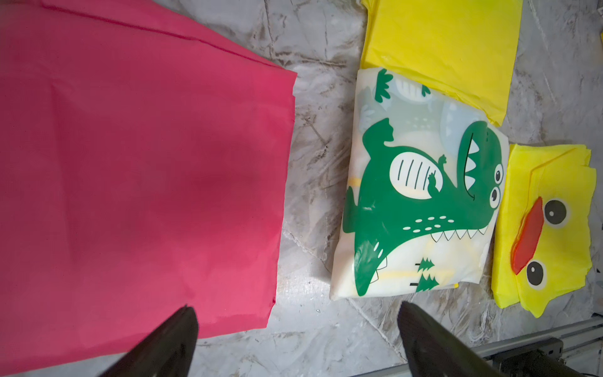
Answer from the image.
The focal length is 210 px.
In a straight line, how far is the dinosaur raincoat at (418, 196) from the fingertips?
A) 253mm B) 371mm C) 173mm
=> C)
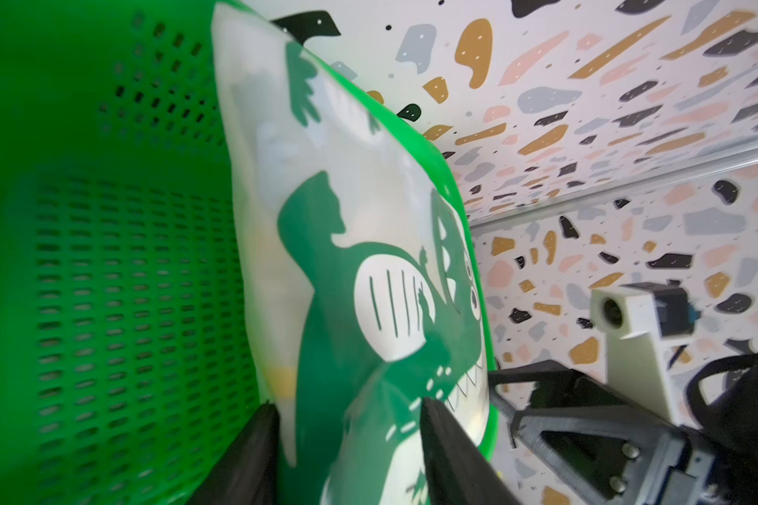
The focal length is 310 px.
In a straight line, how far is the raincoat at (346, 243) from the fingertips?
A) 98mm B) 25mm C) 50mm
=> C)
